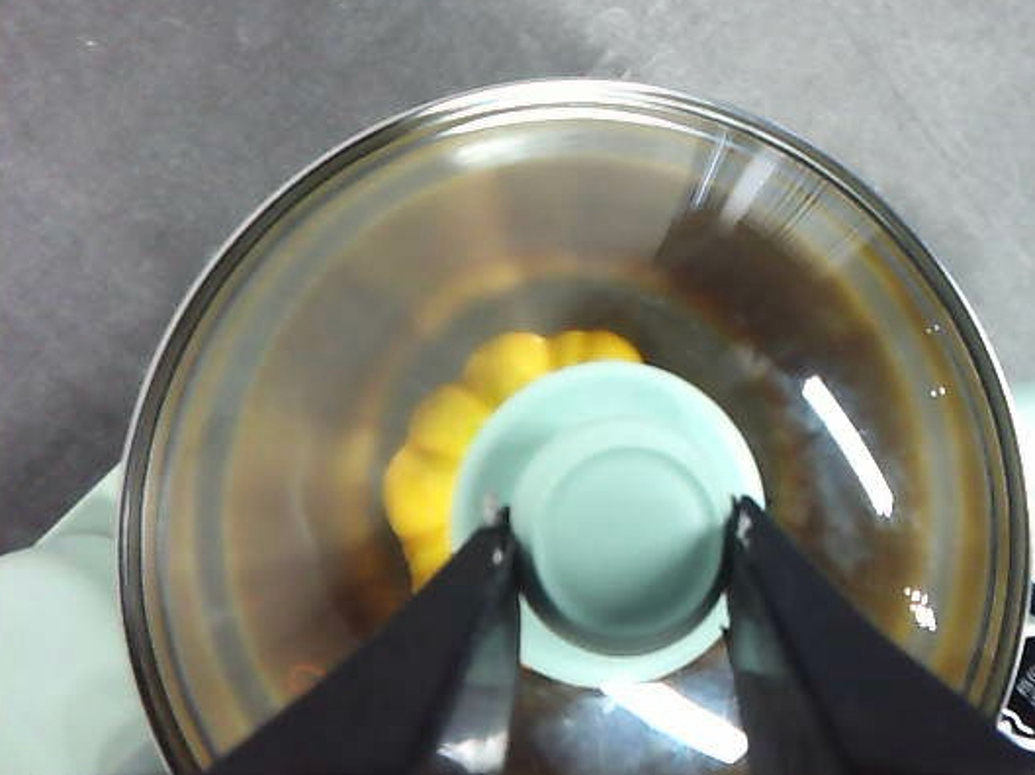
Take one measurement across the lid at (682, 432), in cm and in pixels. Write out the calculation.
Actual span ≈ 15.5 cm
Endpoints: (132, 432), (1010, 432)
Apparent span = 1010 - 132 = 878 px
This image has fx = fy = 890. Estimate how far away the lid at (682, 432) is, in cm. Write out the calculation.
Depth = focal length * actual span / apparent span = 890 * 15.5 / 878 = 15.7 cm
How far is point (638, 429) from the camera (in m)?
0.11
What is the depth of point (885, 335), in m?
0.17
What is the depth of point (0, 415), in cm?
29.4
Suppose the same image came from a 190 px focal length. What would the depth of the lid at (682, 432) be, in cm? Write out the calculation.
Depth = focal length * actual span / apparent span = 190 * 15.5 / 878 = 3.4 cm
